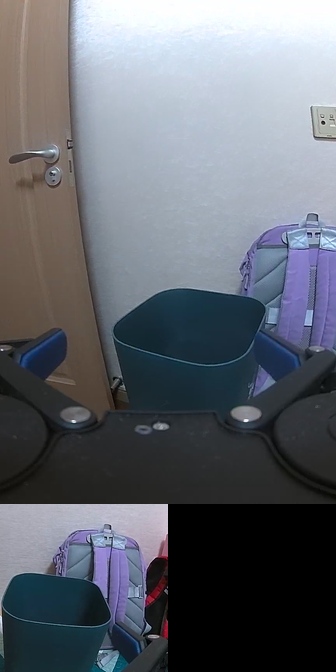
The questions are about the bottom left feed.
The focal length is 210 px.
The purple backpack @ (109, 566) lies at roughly 73.8 cm from the camera.
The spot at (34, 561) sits 79.5 cm from the camera.
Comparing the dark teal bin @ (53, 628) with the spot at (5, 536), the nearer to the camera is the dark teal bin @ (53, 628).
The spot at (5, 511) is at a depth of 68.3 cm.
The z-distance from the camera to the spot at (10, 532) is 72.1 cm.
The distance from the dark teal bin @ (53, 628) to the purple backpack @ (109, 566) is 42.2 cm.
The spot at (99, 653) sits 72.8 cm from the camera.
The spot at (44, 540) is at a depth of 77.2 cm.
